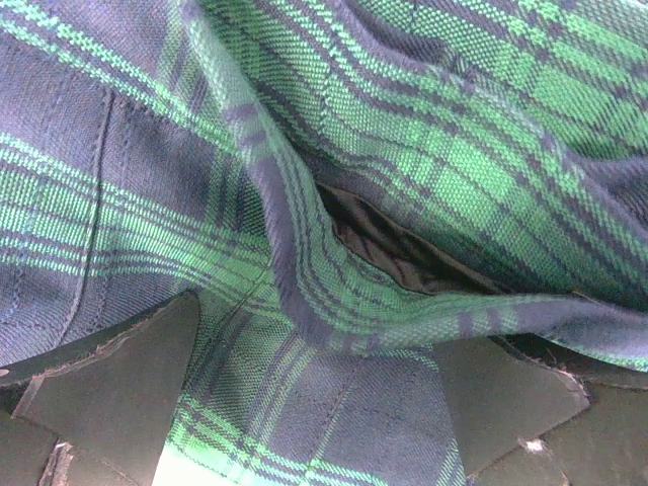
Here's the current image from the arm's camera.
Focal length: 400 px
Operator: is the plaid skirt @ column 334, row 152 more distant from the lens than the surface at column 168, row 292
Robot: No.
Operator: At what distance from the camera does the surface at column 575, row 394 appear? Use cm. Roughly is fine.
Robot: Looking through the camera, the surface at column 575, row 394 is about 6 centimetres away.
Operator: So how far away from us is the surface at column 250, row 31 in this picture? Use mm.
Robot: The camera is separated from the surface at column 250, row 31 by 112 millimetres.
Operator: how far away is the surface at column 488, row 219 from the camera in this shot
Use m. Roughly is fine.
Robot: Looking through the camera, the surface at column 488, row 219 is about 0.12 metres away.
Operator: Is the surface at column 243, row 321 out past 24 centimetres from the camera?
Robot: No.
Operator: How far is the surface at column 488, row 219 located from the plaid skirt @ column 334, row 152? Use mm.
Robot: The 3D distance between the surface at column 488, row 219 and the plaid skirt @ column 334, row 152 comes to 50 millimetres.
